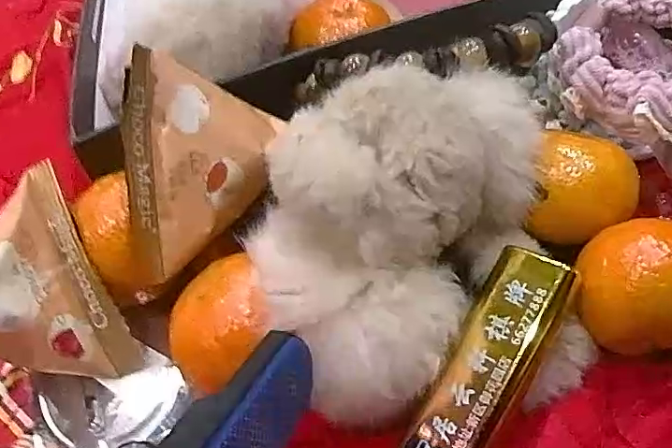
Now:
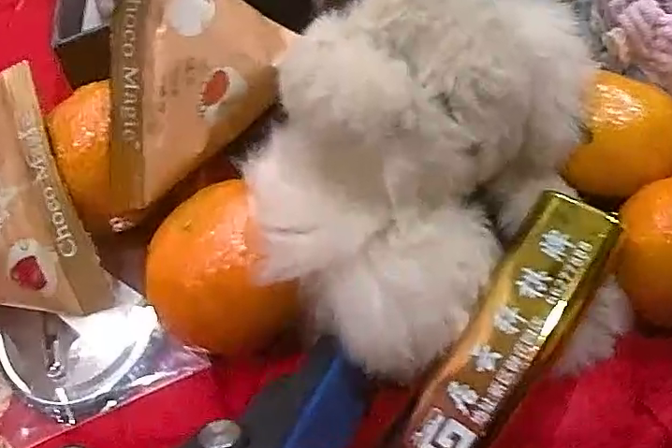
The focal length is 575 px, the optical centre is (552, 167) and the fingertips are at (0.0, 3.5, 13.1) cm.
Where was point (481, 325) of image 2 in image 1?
[457, 367]
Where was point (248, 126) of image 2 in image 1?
[248, 207]
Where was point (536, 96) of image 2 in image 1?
[491, 165]
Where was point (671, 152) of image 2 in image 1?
[621, 201]
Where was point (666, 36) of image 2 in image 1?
[615, 91]
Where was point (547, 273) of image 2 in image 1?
[510, 318]
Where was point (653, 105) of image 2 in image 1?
[603, 159]
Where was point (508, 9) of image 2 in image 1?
[460, 91]
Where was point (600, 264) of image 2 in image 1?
[558, 307]
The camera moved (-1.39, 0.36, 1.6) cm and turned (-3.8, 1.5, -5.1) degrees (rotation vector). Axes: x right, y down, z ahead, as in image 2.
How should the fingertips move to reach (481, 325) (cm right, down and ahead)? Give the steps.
Match in image 1: (457, 367)
Lens distortion: small
Corrected for the turn = (457, 367) rotated by (3.8, -1.5, 5.1) degrees = (428, 316)
Shift in x = 428 - 481 = -53 px
Pixels from centre = 428 - 552 = -124 px
Depth = (focal length × move right - pixels from centre × move ahead) / shift = (575 × (-1.39) - (-124) × 1.6) / (-53) = (-799.25 - (-198.4)) / (-53) = -600.85 / (-53) = 11.3 cm
Right of the camera = (x - centre x) × depth / focal length = (481 - 552) × 11.3 / 575 = -1.4 cm
Down from the camera = (y - centre y) × depth / focal length = (325 - 167) × 11.3 / 575 = 3.1 cm
From the fingertips = (right, down, depth) - fingertips = (-1.4, 3.1, 11.3) - (0.0, 3.5, 13.1) = (-1.4, -0.4, -1.8) cm
Between the fingers? yes
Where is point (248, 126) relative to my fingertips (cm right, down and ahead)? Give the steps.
Match in image 1: (248, 207)
Lens distortion: too large to triangulate
Depth ≈ 11.7 cm
Right of the camera ≈ -6.9 cm
Down from the camera ≈ -0.9 cm
From the fingertips = (right, down, depth) - fingertips = (-6.9, -0.9, 11.7) - (0.0, 3.5, 13.1) = (-6.9, -4.4, -1.4) cm
Between the fingers? no
